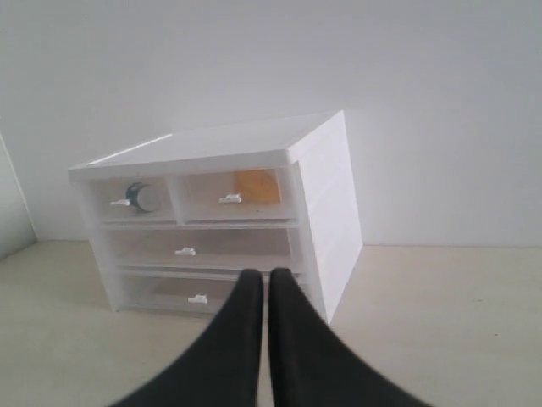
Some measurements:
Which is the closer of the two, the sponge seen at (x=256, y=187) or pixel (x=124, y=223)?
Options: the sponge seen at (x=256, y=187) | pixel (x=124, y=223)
the sponge seen at (x=256, y=187)
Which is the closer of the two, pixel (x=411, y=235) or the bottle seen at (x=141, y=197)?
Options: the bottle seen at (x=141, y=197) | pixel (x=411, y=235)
the bottle seen at (x=141, y=197)
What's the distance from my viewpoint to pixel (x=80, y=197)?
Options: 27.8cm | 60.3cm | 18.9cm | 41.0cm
60.3cm
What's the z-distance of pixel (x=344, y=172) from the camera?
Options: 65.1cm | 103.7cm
65.1cm
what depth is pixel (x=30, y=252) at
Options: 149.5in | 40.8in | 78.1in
40.8in
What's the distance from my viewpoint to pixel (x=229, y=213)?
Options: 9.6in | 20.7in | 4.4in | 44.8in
20.7in
